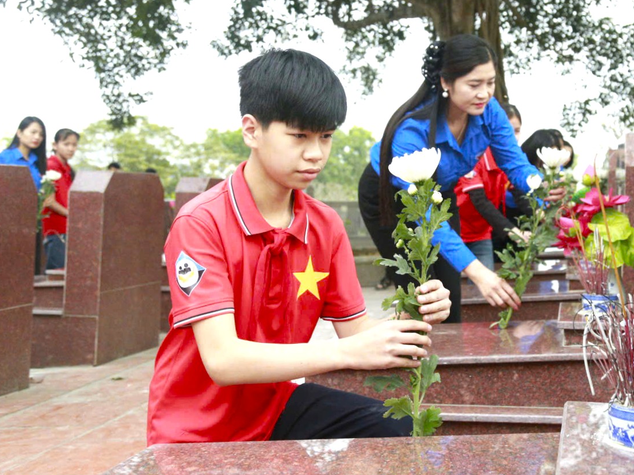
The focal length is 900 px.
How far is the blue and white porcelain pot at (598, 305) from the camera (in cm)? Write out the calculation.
Opposite edges: (581, 305), (619, 303)
Real span ≈ 11.1 cm
Apparent span = √((619 - 581)² + (305 - 303)²) = 38 px
Depth = focal length × real span / apparent span = 900 × 11.1 / 38 = 262.9 cm
